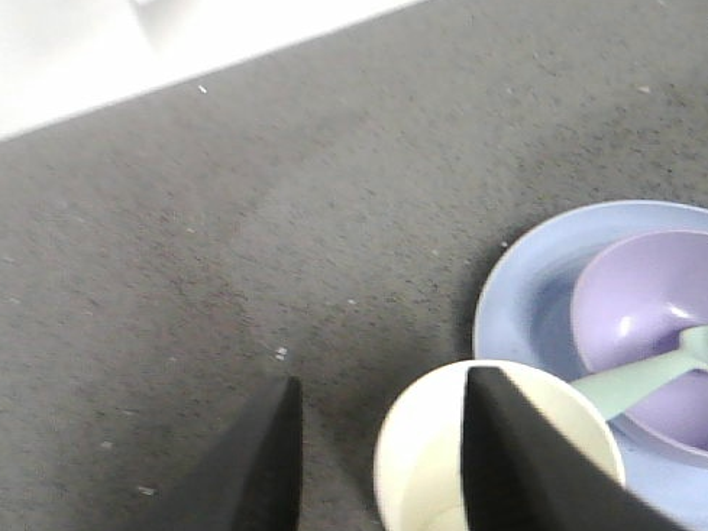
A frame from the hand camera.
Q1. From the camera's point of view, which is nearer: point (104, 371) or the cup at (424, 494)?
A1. The cup at (424, 494)

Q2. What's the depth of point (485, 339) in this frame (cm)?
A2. 40 centimetres

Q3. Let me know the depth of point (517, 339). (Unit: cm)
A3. 41 centimetres

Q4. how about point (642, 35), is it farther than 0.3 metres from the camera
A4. Yes

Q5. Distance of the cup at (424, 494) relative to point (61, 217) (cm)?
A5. 34 centimetres

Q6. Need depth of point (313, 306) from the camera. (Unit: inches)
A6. 18 inches

